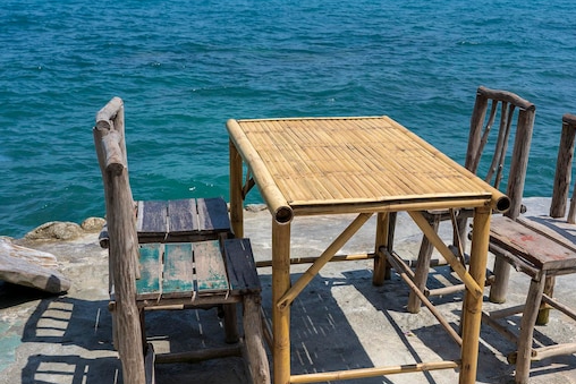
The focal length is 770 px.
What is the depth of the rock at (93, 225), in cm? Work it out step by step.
Edges: (80, 223), (104, 224)
True size ≈ 23.6 cm
Apparent size = √((104 - 80)² + (224 - 223)²) = 24 px
Depth = focal length × true size / apparent size = 770 × 23.6 / 24 = 757.2 cm
